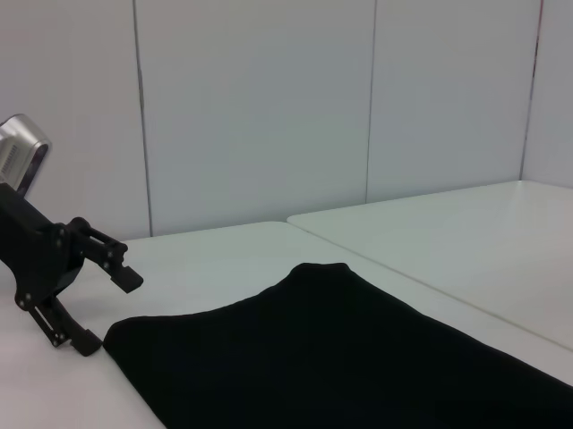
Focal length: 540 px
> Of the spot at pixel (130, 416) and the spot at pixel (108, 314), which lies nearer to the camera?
The spot at pixel (130, 416)
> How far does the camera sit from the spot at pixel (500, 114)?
107.9 centimetres
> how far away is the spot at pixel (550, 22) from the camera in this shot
104.6 centimetres
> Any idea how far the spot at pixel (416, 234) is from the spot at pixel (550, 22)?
57.2 centimetres
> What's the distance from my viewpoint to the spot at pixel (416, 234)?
78.0 centimetres
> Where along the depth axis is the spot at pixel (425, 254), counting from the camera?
69.5 centimetres
